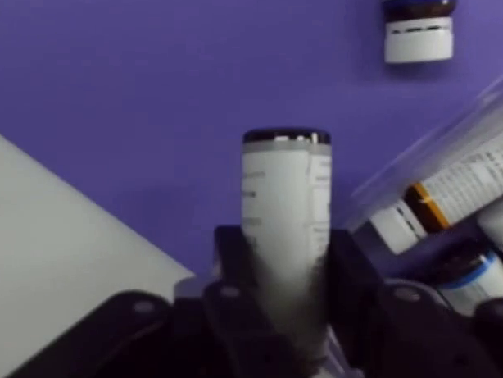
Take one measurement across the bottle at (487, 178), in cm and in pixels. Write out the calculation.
Actual size ≈ 2.0 cm
Opposite edges: (467, 145), (498, 196)
Size in pixels = √((498 - 467)² + (196 - 145)²) = 60 px
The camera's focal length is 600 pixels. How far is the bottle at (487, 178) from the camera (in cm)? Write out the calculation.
Depth = focal length × actual size / size in pixels = 600 × 2.0 / 60 = 20.0 cm
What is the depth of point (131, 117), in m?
0.24
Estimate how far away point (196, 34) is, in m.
0.23
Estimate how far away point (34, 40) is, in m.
0.24
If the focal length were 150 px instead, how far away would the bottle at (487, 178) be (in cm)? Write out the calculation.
Depth = focal length × actual size / size in pixels = 150 × 2.0 / 60 = 5.0 cm
